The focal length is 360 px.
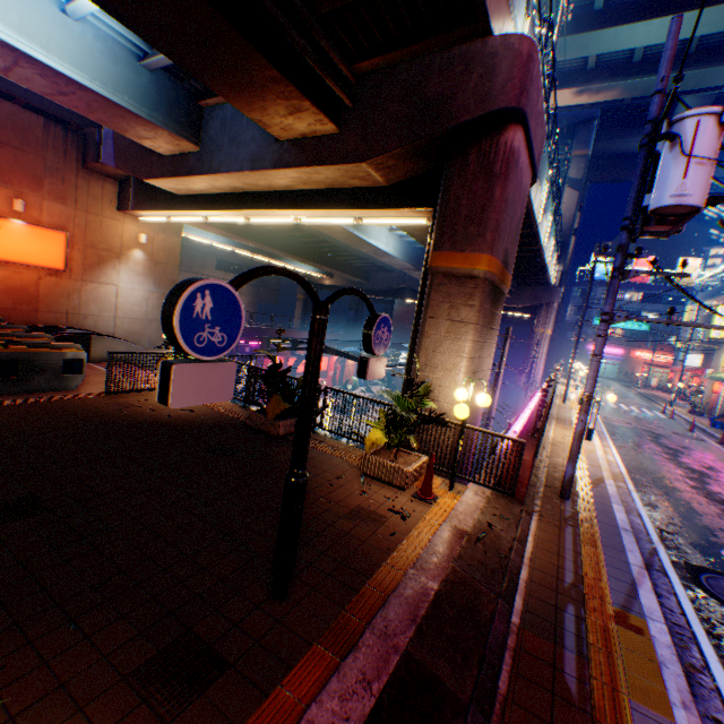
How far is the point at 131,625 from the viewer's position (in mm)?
3346

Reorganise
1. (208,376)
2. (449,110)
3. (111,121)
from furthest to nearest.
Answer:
(111,121), (449,110), (208,376)

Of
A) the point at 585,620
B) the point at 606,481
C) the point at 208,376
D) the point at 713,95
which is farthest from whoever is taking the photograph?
the point at 713,95

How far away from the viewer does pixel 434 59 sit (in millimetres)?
7863

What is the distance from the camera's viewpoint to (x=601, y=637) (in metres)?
4.32

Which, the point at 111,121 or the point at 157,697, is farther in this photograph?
the point at 111,121

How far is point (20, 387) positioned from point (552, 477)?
13486 millimetres

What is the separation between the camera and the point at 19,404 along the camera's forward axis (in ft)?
26.8

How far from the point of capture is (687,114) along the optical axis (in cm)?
630

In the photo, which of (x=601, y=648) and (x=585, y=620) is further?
(x=585, y=620)

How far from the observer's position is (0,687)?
269 centimetres

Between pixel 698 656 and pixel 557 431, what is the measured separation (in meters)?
11.0

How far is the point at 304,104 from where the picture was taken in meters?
8.19

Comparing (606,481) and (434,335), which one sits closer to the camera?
(434,335)

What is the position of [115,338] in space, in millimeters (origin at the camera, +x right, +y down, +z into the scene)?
(-9282, -875, 13656)

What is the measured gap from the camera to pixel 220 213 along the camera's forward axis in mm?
13750

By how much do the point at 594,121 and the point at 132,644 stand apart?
45.7m

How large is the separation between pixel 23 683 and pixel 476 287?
8.57 m

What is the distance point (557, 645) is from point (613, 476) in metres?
8.66

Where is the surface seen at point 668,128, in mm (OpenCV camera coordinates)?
(5584, -4263, 6605)

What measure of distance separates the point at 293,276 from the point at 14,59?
10.8m

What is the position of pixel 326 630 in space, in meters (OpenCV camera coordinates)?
(-0.35, 2.67, 3.59)

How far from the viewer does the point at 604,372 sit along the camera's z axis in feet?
208
